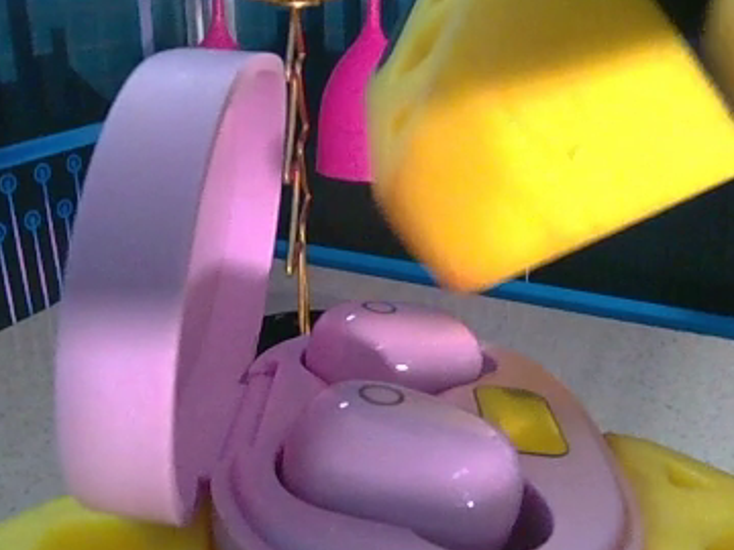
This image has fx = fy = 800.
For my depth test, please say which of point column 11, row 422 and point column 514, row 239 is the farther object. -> point column 11, row 422
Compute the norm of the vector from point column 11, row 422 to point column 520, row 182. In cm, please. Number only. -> 57.1
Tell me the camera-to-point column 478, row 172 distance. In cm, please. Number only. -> 8.6
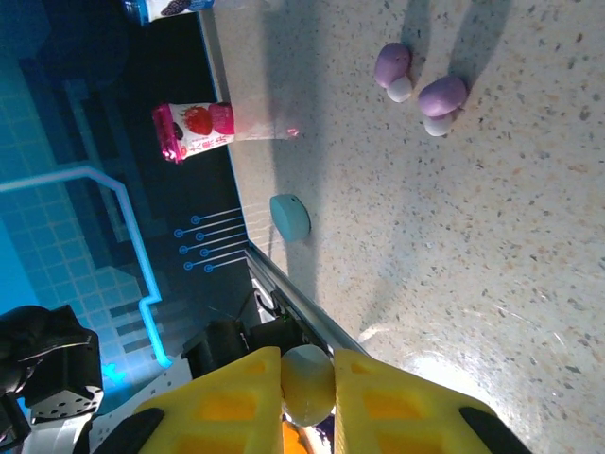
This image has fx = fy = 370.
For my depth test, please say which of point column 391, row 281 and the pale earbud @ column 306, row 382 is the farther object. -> point column 391, row 281
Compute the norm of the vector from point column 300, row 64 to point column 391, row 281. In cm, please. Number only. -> 18.7
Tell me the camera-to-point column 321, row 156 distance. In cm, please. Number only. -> 30.9
